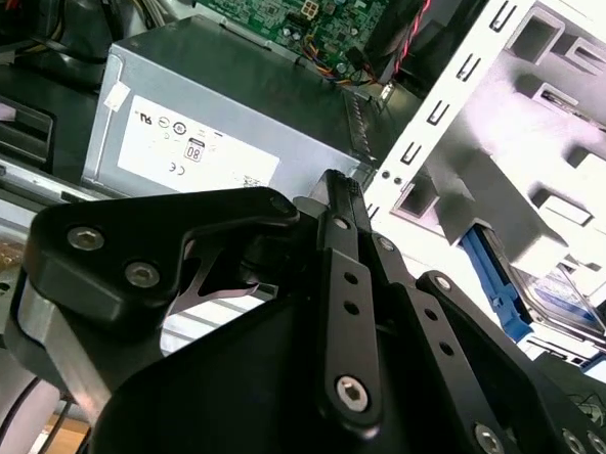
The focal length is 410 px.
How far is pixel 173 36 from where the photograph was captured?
0.764ft

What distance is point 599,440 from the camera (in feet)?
0.26

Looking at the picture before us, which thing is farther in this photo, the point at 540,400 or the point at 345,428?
the point at 540,400

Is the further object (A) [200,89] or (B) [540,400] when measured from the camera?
(A) [200,89]

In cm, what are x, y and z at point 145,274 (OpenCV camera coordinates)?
(-2.9, 0.9, 7.4)

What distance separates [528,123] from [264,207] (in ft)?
1.06

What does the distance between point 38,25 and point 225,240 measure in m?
0.32

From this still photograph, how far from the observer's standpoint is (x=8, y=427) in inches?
14.95

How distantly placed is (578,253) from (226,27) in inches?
16.34

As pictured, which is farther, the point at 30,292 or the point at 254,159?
the point at 254,159

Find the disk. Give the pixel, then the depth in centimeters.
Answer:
(558, 305), 30.1 centimeters

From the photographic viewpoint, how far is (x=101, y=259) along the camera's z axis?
0.239 feet

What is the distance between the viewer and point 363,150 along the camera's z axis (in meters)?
0.22

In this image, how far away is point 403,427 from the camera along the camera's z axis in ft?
0.23

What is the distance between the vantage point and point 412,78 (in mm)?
187

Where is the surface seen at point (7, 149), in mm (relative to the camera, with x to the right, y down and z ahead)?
(-155, -41, 212)

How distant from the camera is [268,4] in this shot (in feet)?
0.97

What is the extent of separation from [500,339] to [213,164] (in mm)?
161
